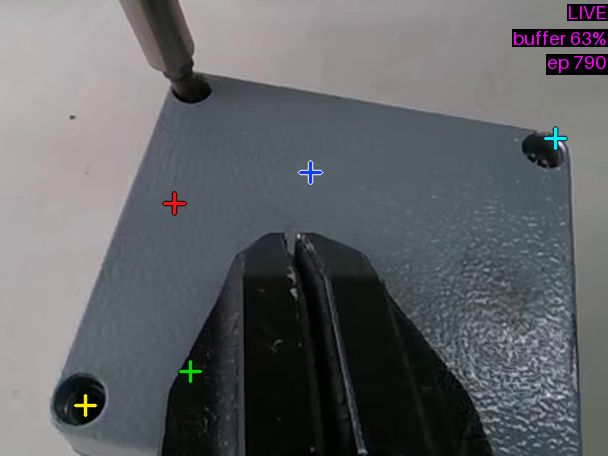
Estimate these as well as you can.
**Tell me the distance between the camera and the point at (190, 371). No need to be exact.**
72 mm

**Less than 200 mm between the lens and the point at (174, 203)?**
Yes

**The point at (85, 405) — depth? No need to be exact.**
93 mm

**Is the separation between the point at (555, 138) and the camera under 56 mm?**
No

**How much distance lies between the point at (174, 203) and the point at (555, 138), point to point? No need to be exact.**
73 mm

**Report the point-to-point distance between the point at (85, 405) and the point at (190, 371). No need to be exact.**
31 mm

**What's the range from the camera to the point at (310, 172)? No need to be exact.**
115 mm

